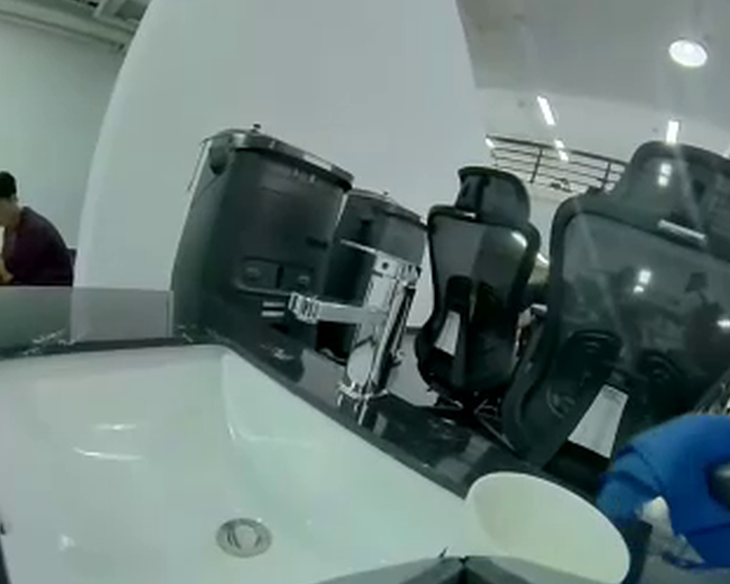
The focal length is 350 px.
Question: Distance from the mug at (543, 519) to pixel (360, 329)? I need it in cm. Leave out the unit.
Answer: 32.1

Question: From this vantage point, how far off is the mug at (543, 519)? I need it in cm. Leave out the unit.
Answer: 12.0

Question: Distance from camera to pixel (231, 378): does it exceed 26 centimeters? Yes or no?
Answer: yes

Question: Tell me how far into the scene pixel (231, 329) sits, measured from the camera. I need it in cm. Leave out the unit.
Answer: 59.2

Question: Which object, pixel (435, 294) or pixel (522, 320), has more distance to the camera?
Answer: pixel (435, 294)

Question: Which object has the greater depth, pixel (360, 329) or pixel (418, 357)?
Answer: pixel (418, 357)

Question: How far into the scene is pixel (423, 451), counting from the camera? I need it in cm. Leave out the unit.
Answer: 33.3

